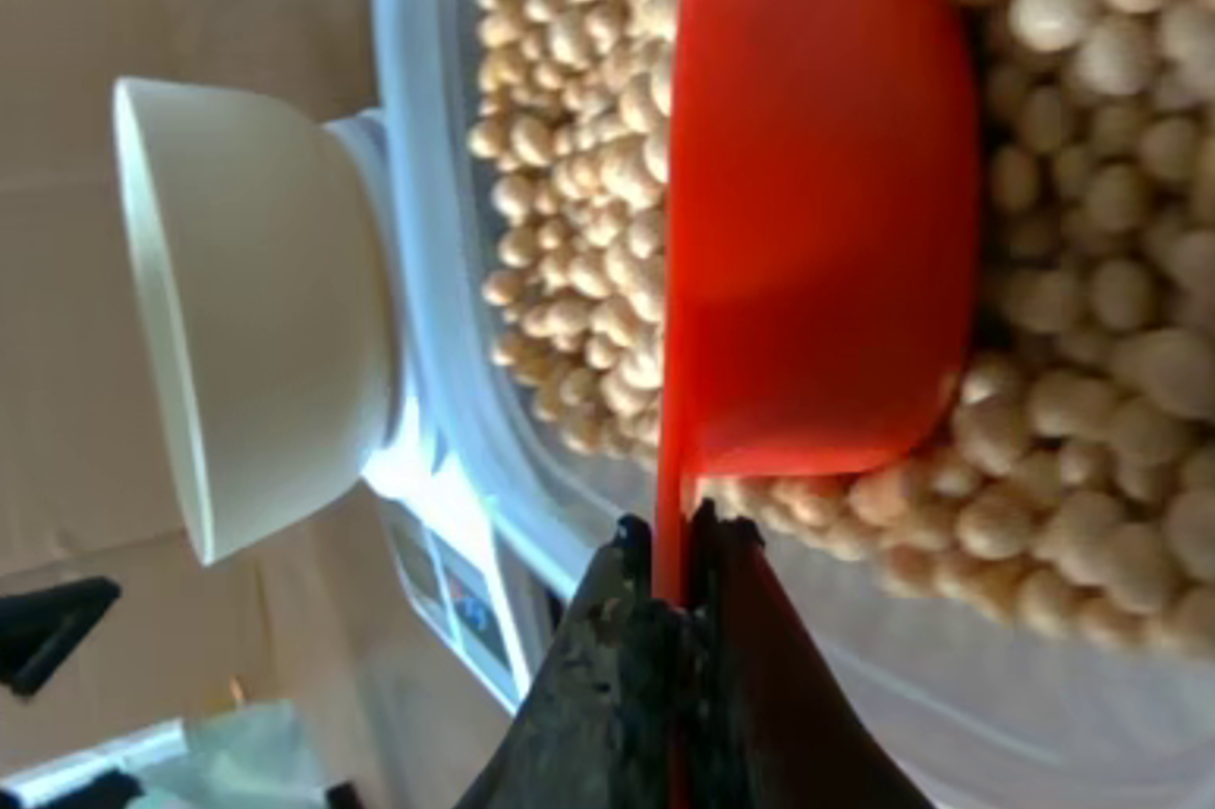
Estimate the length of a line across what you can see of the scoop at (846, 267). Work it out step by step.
Actual size ≈ 2.9 cm
Opposite edges: (669, 261), (974, 273)
Apparent size = √((974 - 669)² + (273 - 261)²) = 305 px
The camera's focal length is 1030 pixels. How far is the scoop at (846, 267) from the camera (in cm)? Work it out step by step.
Distance = focal length × actual size / apparent size = 1030 × 2.9 / 305 = 9.8 cm
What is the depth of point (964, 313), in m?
0.10
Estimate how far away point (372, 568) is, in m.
0.60
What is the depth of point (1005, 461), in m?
0.10
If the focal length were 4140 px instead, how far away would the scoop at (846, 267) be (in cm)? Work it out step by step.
Distance = focal length × actual size / apparent size = 4140 × 2.9 / 305 = 39.4 cm
